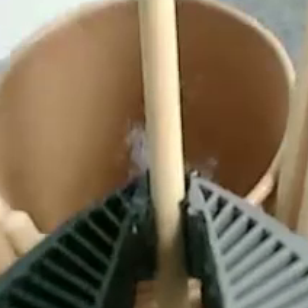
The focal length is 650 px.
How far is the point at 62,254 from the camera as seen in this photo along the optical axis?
110 mm

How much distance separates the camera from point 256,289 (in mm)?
99

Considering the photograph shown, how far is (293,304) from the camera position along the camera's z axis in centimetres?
9.4

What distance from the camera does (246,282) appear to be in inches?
3.92

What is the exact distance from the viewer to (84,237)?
0.118 meters

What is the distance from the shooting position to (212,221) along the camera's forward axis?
119 mm

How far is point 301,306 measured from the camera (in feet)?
0.307
